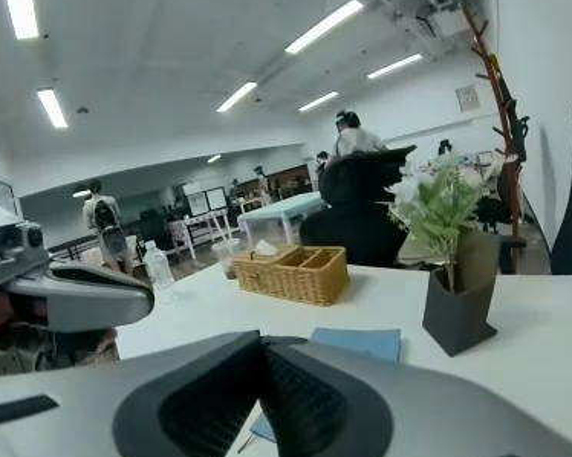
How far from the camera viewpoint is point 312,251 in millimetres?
597

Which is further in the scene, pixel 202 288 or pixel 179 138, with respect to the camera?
pixel 179 138

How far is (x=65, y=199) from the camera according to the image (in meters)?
3.194

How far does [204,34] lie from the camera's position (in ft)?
8.872

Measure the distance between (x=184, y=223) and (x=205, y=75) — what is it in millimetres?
3003

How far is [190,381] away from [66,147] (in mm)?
5044

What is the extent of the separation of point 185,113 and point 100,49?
7.552 feet

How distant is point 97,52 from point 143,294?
4.135 m

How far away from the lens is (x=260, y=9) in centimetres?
252.5

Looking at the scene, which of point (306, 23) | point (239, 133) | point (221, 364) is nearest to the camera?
point (221, 364)

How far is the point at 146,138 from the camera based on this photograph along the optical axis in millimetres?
3853

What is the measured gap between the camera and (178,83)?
378.6 cm

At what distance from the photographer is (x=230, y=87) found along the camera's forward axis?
4.600m

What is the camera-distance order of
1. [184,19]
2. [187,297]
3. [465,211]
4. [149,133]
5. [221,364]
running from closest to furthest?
[221,364], [465,211], [187,297], [184,19], [149,133]

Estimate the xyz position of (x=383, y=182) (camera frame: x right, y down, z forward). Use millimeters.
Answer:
(282, -130, 636)

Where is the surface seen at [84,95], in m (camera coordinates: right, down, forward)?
(-3.573, -2.399, 2.824)

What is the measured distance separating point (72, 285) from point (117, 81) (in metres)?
4.757

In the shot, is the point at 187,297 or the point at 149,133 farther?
the point at 149,133

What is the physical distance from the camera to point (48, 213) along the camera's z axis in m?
2.994

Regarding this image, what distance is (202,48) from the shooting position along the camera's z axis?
3015mm

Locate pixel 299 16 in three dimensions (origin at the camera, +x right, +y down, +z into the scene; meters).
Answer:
(0.291, -3.352, 2.821)

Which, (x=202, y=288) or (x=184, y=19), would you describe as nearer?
(x=202, y=288)

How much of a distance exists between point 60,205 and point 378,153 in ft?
16.999
